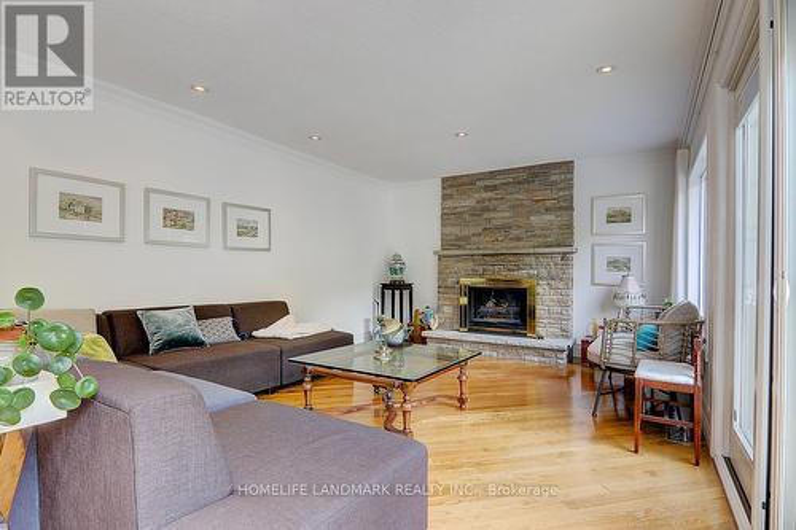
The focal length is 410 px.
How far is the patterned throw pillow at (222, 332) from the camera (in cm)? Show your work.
Edges: (197, 320), (240, 339)
Actual size ≈ 41.4 cm
Size in pixels = √((240 - 197)² + (339 - 320)²) = 47 px
Distance from the camera = focal length · actual size / size in pixels = 410 · 41.4 / 47 = 361.1 cm
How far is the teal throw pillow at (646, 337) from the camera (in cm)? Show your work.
Edges: (647, 324), (647, 351)
Actual size ≈ 20.2 cm
Size in pixels = 351 - 324 = 27 px
Distance from the camera = focal length · actual size / size in pixels = 410 · 20.2 / 27 = 306.7 cm
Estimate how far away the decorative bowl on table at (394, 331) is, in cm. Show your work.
Edges: (378, 332), (407, 332)
Actual size ≈ 24.2 cm
Size in pixels = 407 - 378 = 29 px
Distance from the camera = focal length · actual size / size in pixels = 410 · 24.2 / 29 = 342.1 cm
